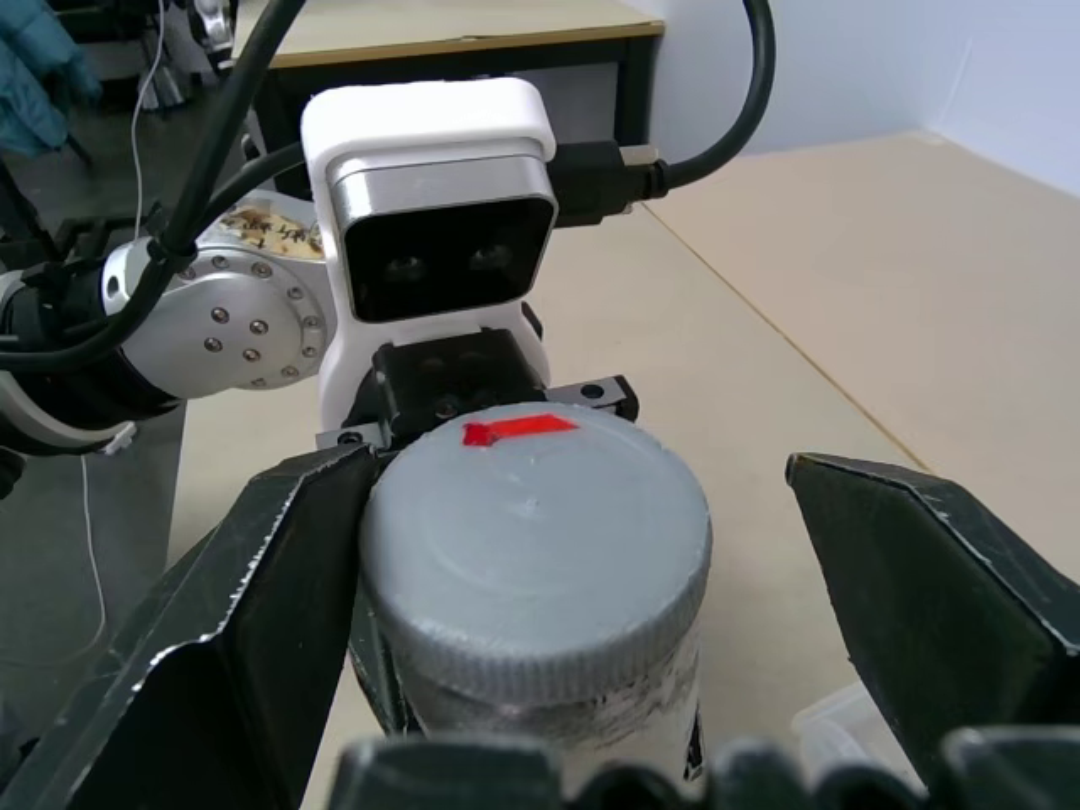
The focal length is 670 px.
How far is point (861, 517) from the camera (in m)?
0.083
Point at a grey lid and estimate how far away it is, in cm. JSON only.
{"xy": [534, 566], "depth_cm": 8.2}
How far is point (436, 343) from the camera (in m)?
0.162
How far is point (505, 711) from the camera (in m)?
0.076
